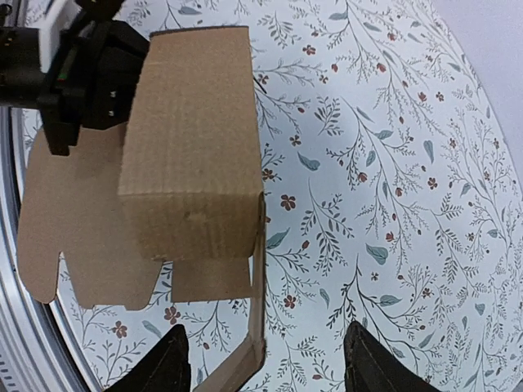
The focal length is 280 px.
- is the cardboard @ (175, 192) on the gripper's right side
- no
- How much reach is still needed along the approach axis to get level with the cardboard @ (175, 192)?
- approximately 0.030 m
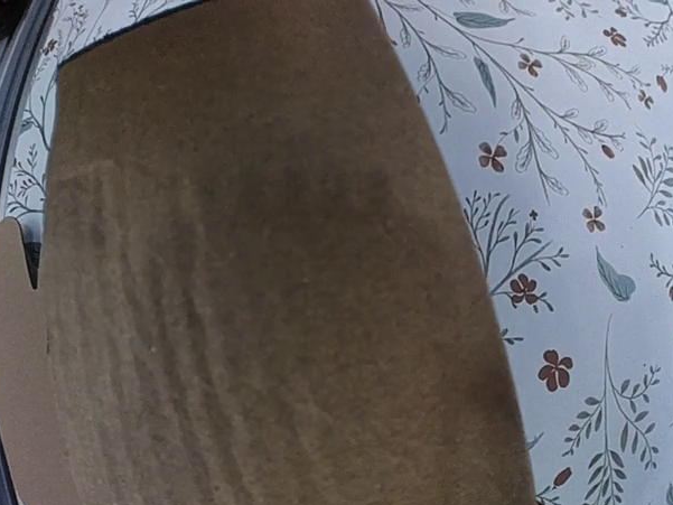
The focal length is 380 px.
- is the cardboard @ (10, 316) on the gripper's right side
- no
- How much reach is still needed along the approach axis to get level with the cardboard @ (10, 316)?
- approximately 0.064 m
